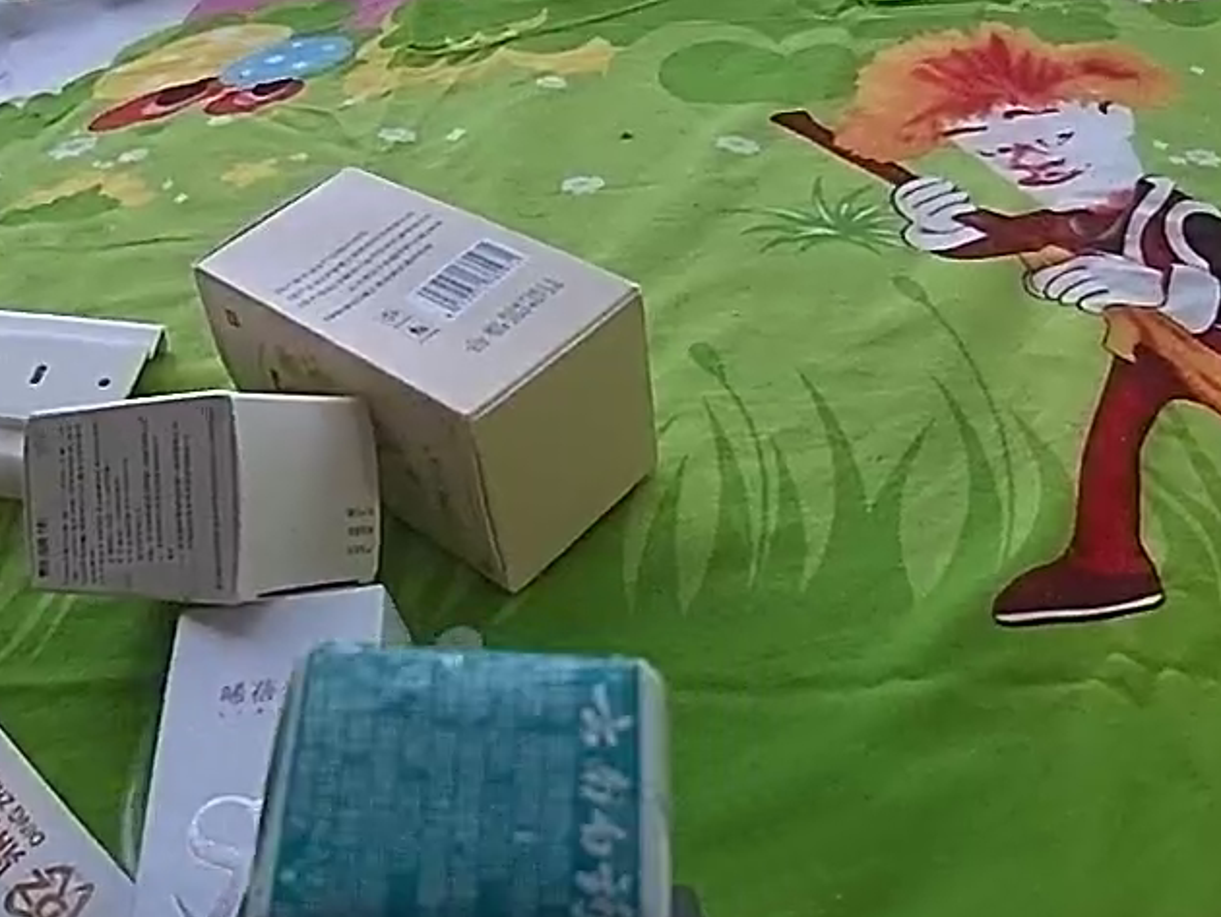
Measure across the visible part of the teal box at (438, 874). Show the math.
True span ≈ 3.2 cm
Opposite edges: (256, 864), (670, 888)
Span in pixels = √((670 - 256)² + (888 - 864)²) = 415 px
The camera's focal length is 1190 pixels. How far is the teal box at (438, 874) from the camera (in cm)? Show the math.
Depth = focal length × true span / span in pixels = 1190 × 3.2 / 415 = 9.2 cm
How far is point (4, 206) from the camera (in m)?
0.420
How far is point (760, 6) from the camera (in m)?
0.399
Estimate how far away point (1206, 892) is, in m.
0.183
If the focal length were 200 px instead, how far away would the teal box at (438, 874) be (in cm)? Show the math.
Depth = focal length × true span / span in pixels = 200 × 3.2 / 415 = 1.5 cm
